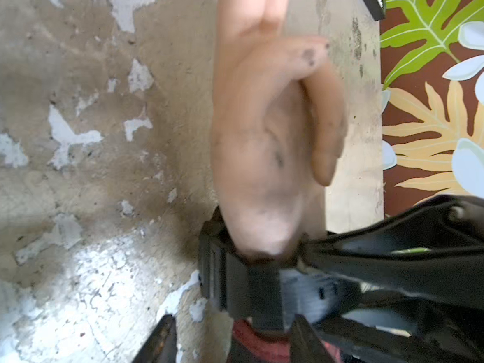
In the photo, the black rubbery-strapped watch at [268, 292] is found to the right of the gripper.
